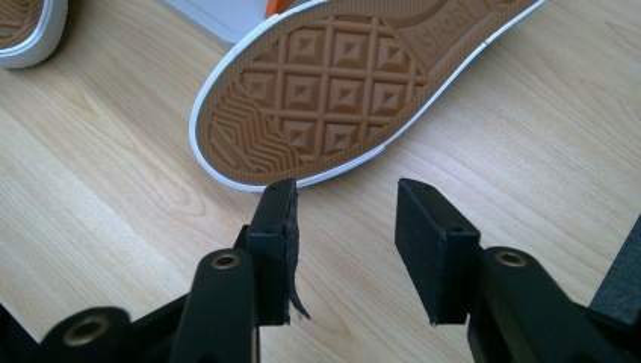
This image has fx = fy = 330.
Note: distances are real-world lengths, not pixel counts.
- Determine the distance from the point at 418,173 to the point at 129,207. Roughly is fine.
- The distance separating the point at 418,173 and the point at 129,207 is roughly 19cm.
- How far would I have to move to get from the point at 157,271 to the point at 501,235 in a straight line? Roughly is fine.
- The Euclidean distance from the point at 157,271 to the point at 501,235 measures 21cm.
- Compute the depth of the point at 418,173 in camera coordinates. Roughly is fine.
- Relative to the camera, the point at 418,173 sits at a depth of 21cm.
